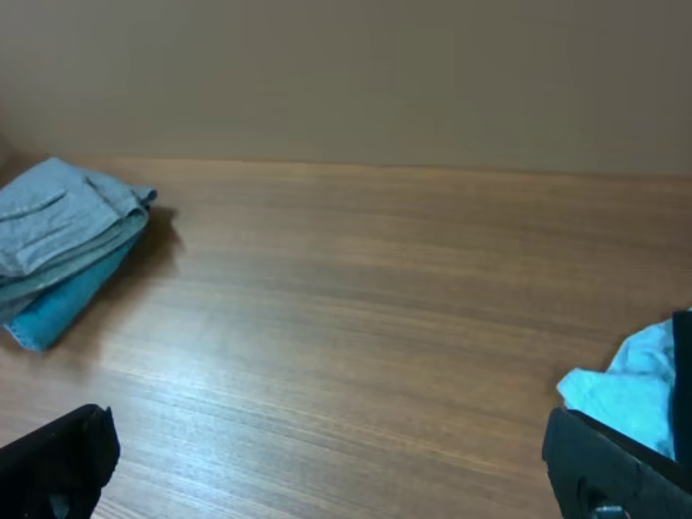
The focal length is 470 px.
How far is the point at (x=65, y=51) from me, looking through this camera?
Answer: about 661 millimeters
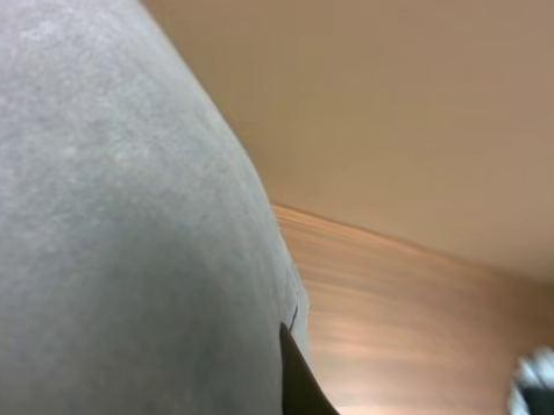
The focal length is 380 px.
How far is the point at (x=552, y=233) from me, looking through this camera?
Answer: about 616 millimeters
